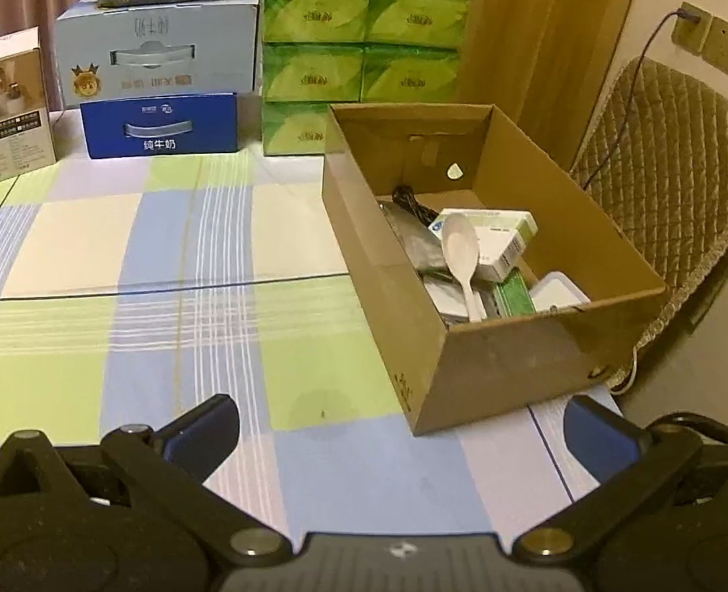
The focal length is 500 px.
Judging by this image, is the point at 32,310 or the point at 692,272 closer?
the point at 32,310

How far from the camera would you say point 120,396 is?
38.6 centimetres

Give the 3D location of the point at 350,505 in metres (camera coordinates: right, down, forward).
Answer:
(-0.012, 0.155, 0.345)

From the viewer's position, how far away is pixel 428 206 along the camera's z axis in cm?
62.7

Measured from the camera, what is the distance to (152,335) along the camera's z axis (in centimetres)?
43.8

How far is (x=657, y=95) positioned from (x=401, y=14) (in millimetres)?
545

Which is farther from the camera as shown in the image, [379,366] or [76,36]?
[76,36]

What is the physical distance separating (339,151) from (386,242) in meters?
0.155

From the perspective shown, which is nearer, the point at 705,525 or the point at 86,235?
the point at 705,525

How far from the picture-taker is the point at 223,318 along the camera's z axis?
46.4 centimetres

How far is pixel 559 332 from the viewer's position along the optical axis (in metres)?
0.341

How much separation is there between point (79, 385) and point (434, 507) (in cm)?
31.7

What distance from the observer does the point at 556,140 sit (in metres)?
1.048

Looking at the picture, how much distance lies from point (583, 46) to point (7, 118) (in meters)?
1.054

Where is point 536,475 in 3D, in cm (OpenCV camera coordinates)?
(13.8, 14.8, 37.1)

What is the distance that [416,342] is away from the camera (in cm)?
35.3

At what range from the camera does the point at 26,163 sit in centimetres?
57.9
